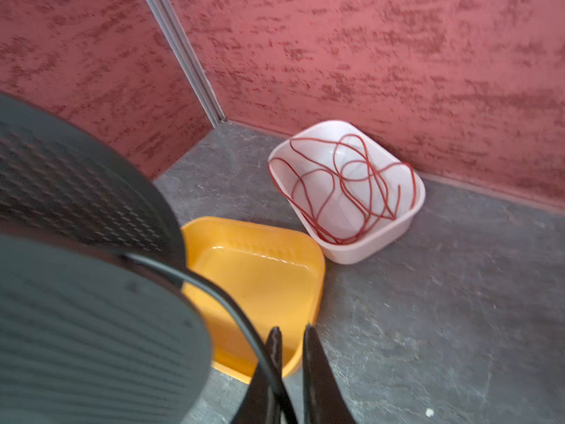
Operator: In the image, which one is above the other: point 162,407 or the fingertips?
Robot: the fingertips
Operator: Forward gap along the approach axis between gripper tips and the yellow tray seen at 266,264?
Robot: about 9.1 inches
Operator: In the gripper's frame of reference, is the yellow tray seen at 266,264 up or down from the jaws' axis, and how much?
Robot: down 6.1 inches
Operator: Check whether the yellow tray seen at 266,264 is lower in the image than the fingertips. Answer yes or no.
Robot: no
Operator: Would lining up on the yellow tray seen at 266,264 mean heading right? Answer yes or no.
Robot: no
